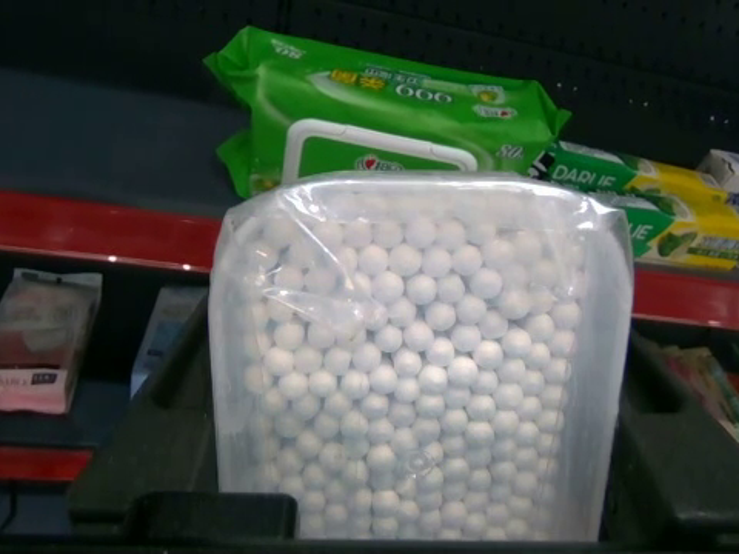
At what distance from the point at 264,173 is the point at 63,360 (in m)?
0.501

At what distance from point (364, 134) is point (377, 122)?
0.035 feet

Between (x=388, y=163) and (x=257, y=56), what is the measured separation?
9.9cm

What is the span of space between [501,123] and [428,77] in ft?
0.193

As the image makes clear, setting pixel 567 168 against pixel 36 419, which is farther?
pixel 36 419

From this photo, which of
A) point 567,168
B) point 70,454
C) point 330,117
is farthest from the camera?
point 70,454

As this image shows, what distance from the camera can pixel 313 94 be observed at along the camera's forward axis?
0.284 m

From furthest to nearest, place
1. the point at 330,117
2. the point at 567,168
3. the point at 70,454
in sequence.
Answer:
the point at 70,454 → the point at 567,168 → the point at 330,117

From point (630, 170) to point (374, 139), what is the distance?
244 mm

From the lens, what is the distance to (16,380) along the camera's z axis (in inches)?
24.66

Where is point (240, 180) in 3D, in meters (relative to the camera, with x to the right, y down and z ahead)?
(-0.093, -0.070, 0.363)

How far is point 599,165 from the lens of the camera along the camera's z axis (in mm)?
411

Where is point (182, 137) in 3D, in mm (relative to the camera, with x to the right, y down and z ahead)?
(-149, -111, 396)

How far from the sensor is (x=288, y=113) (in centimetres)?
28.7

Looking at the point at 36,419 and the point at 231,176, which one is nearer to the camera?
the point at 231,176

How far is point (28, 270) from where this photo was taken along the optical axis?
28.73 inches

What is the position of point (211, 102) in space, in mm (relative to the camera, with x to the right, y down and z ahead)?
(-138, -154, 438)

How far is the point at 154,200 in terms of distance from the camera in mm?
344

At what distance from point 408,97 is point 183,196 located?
0.170 meters

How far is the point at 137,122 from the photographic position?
395 millimetres

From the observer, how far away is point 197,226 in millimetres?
343

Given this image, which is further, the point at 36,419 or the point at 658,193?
the point at 36,419

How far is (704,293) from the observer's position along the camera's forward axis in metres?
0.437
